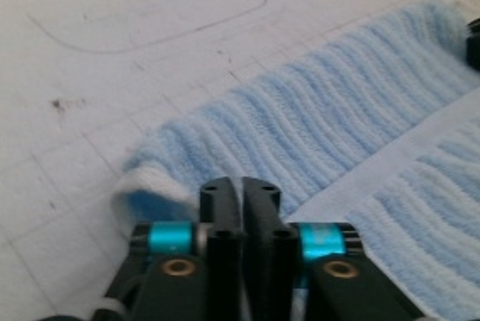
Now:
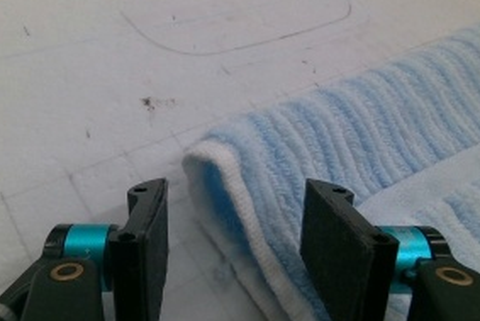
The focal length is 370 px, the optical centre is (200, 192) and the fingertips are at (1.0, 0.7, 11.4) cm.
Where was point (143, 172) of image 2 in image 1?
[53, 174]
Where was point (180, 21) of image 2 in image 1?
[92, 20]
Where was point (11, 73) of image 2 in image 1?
out of view
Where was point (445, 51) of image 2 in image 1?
[364, 47]
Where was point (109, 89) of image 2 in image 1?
[16, 93]
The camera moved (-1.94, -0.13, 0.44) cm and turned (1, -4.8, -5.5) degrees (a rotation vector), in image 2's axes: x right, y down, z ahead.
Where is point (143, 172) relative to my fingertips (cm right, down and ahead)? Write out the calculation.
In image 1: (53, 174)
Lens distortion: small
Corrected for the turn = (53, 174) rotated by (-1, 4.8, 5.5) degrees = (90, 169)
Disparity in x = 90 - 143 = -53 px
Pixels from centre = 90 - 200 = -110 px
Depth = (focal length · move right - pixels from centre · move ahead) / disparity = (370 · (-1.94) - (-110) · 0.44) / (-53) = (-717.8 - (-48.4)) / (-53) = -669.4 / (-53) = 12.6 cm
Right of the camera = (x - centre x) · depth / focal length = (143 - 200) · 12.6 / 370 = -1.9 cm
Down from the camera = (y - centre y) · depth / focal length = (172 - 192) · 12.6 / 370 = -0.7 cm
Offset = (right, down, depth) - fingertips = (-1.9, -0.7, 12.6) - (1.0, 0.7, 11.4) = (-2.9, -1.4, 1.2) cm
Between the fingers? no
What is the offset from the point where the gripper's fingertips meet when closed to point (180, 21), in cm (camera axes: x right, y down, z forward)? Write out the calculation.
In image 1: (92, 20)
Lens distortion: small
Corrected for the turn = (92, 20) rotated by (-1, 4.8, 5.5) degrees = (142, 23)
Disparity in x = 142 - 180 = -38 px
Pixels from centre = 142 - 200 = -58 px
Depth = (focal length · move right - pixels from centre · move ahead) / disparity = (370 · (-1.94) - (-58) · 0.44) / (-38) = (-717.8 - (-25.52)) / (-38) = -692.28 / (-38) = 18.2 cm
Right of the camera = (x - centre x) · depth / focal length = (180 - 200) · 18.2 / 370 = -1.0 cm
Down from the camera = (y - centre y) · depth / focal length = (21 - 192) · 18.2 / 370 = -8.4 cm
Offset = (right, down, depth) - fingertips = (-1.0, -8.4, 18.2) - (1.0, 0.7, 11.4) = (-2.0, -9.1, 6.8) cm
Between the fingers? no
